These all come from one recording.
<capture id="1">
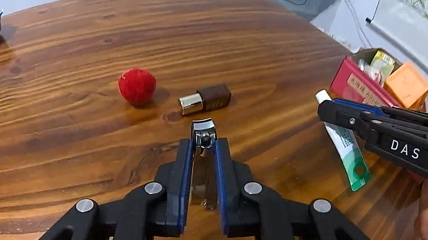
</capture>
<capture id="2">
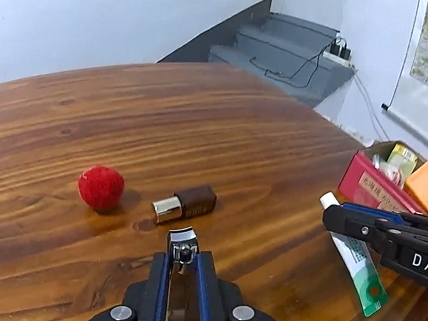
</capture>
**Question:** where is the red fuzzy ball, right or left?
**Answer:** Left

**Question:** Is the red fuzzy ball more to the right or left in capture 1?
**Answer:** Left

